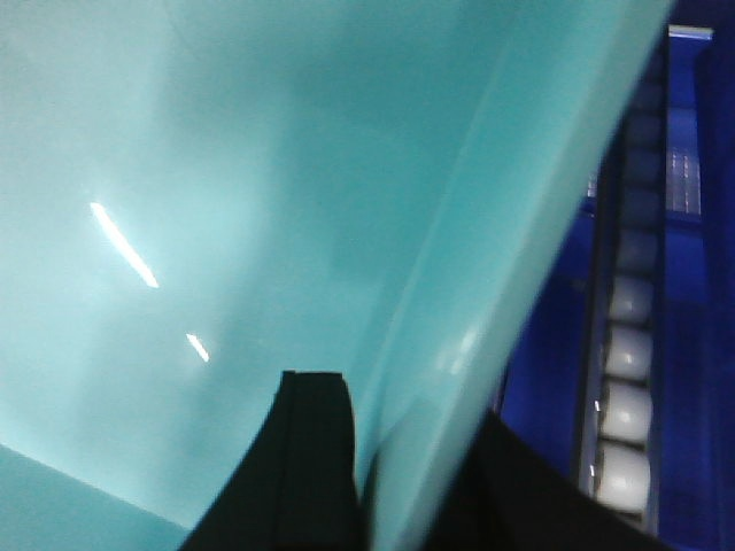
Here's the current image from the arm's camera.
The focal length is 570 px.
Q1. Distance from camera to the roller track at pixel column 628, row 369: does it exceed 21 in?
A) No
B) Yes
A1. A)

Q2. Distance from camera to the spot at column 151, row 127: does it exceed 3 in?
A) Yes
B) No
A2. A)

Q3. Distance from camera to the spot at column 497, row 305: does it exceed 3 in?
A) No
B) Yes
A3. B)

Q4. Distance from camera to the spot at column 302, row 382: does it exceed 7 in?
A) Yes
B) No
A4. B)

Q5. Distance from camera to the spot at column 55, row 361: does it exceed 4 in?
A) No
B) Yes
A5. B)

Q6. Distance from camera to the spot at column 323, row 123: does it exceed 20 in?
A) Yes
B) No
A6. B)

